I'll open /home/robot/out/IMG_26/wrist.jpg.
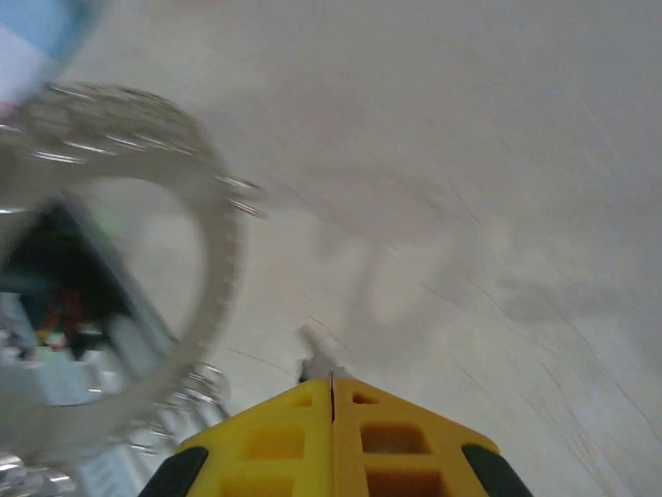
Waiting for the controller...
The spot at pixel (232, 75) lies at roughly 37.8cm from the camera.
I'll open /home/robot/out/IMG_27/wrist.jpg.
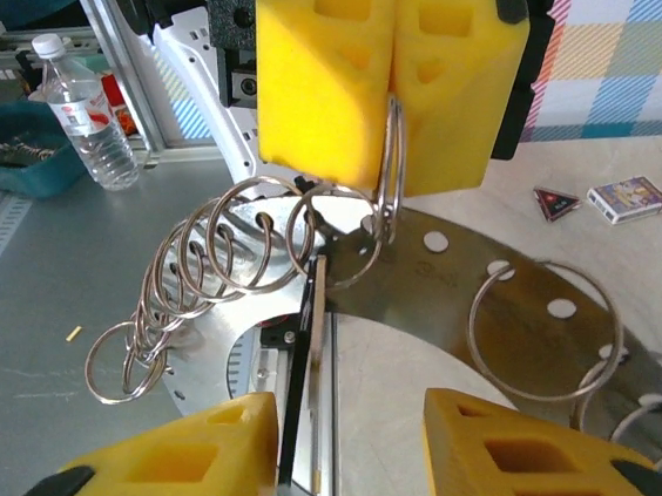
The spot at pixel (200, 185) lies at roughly 71.8cm from the camera.
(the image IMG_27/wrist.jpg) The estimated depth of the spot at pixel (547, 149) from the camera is 72.1cm.
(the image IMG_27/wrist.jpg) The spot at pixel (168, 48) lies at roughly 43.0cm from the camera.
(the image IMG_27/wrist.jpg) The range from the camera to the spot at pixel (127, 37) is 65.9cm.
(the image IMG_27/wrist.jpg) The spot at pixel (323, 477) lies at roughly 43.0cm from the camera.
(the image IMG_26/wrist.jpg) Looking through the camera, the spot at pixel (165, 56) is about 43.3cm away.
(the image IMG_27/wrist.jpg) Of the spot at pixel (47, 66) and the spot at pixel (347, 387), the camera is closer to the spot at pixel (347, 387).
